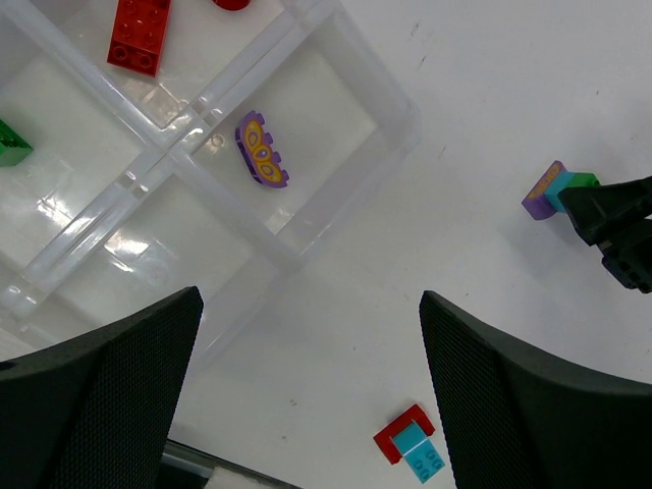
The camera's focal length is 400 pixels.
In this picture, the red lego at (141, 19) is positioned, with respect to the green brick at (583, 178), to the left.
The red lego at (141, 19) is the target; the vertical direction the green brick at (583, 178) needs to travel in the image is up.
